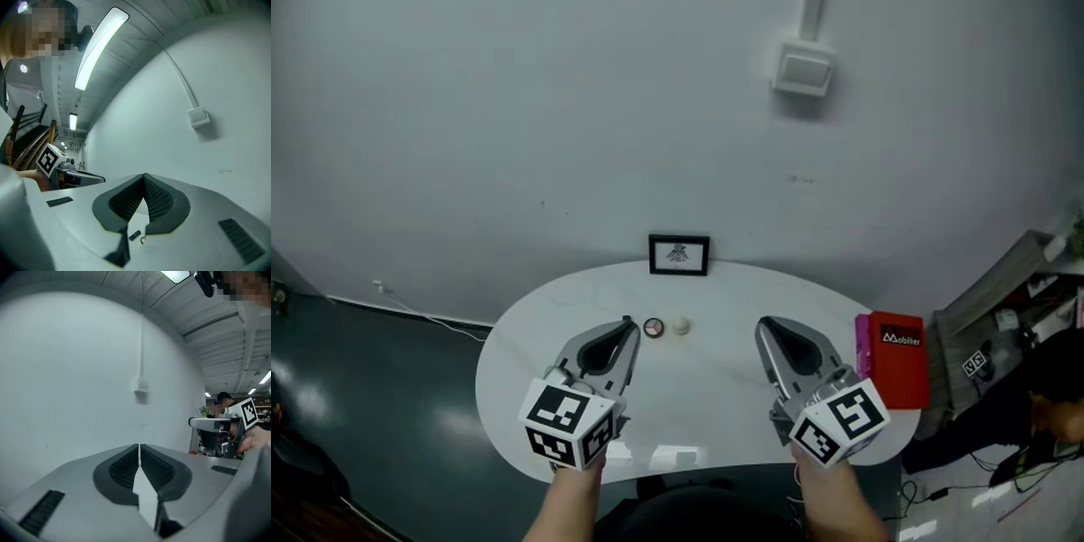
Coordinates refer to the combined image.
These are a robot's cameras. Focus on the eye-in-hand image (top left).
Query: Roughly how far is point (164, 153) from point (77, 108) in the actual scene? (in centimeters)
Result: roughly 263.6 cm
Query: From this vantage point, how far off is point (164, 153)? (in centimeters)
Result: roughly 45.8 cm
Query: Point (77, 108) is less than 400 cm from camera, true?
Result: yes
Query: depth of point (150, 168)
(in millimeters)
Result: roughly 520 mm
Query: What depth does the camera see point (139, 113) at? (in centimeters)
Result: roughly 69.8 cm
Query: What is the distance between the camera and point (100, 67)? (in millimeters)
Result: roughly 1083 mm
